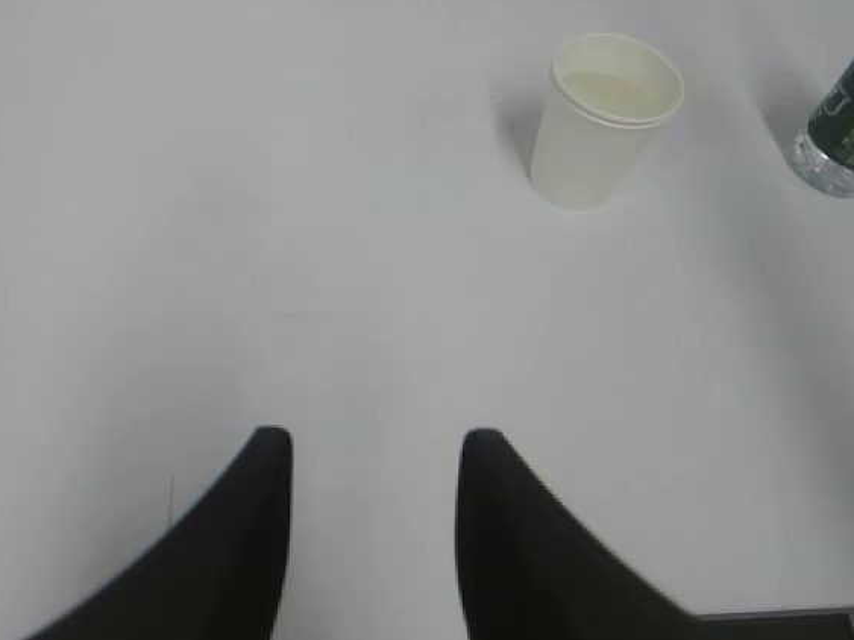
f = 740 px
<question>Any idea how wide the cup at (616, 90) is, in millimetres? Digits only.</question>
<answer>59</answer>
